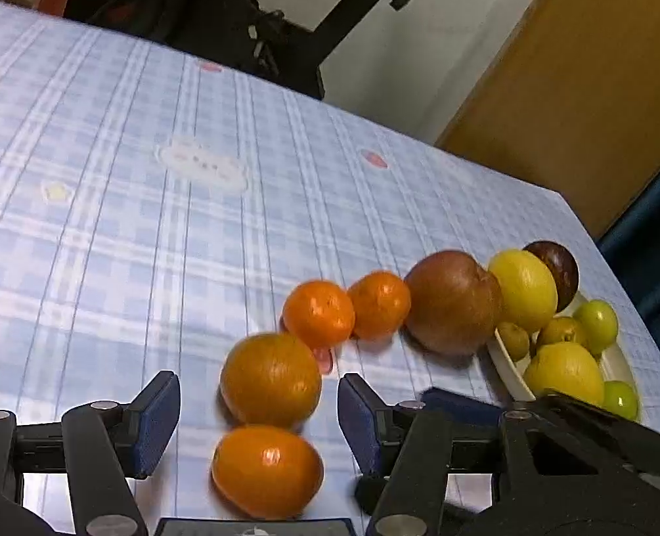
| more distant: the point at x=385, y=120 or the point at x=270, y=199 | point at x=385, y=120 |
| straight-line distance the point at x=273, y=379 to the point at x=270, y=199 (centimeters) | 17 |
| the point at x=656, y=412 z distance from camera (centimeters) | 42 |
